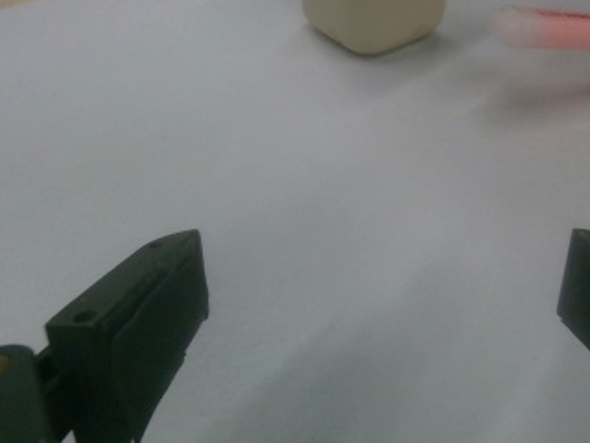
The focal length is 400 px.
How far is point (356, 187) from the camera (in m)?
0.192
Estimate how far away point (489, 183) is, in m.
0.194
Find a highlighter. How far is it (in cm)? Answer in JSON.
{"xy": [528, 26], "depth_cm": 19.1}
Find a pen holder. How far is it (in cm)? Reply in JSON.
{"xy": [371, 24], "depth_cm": 24.4}
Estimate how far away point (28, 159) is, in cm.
20.3
